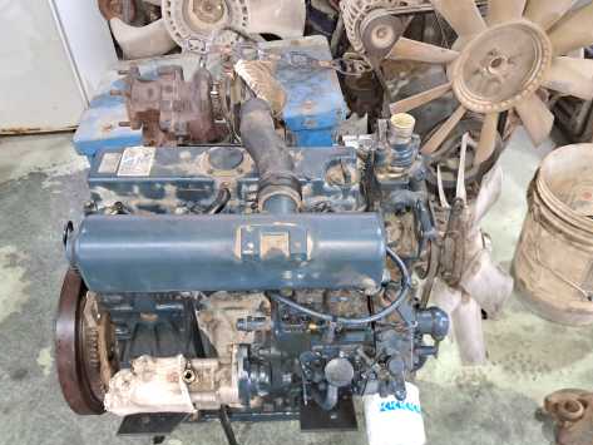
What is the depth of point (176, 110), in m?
0.755
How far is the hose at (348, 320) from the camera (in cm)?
68.0
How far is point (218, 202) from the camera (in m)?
0.682
